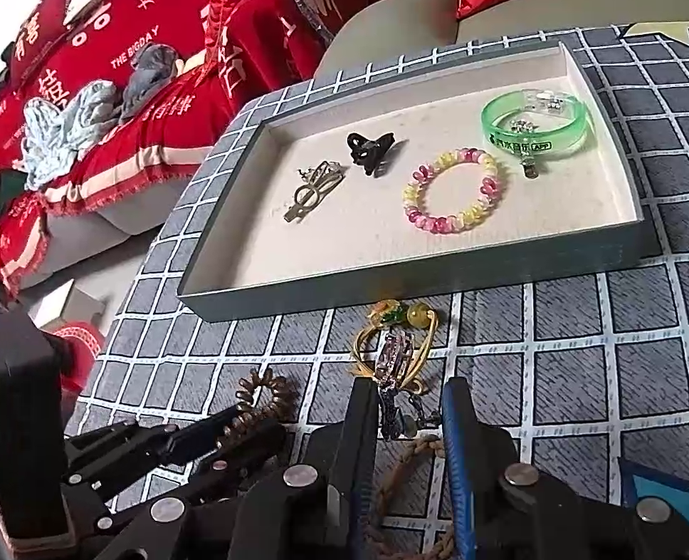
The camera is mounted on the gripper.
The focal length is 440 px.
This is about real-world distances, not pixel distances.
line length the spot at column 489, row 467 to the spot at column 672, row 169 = 9.4 in
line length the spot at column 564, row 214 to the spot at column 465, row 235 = 2.4 in
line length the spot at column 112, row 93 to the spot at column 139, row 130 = 21.9 in
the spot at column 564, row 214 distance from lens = 8.9 in
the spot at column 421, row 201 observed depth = 11.1 in
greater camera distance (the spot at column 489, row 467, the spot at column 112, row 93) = The spot at column 112, row 93
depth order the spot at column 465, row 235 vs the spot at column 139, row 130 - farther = The spot at column 139, row 130
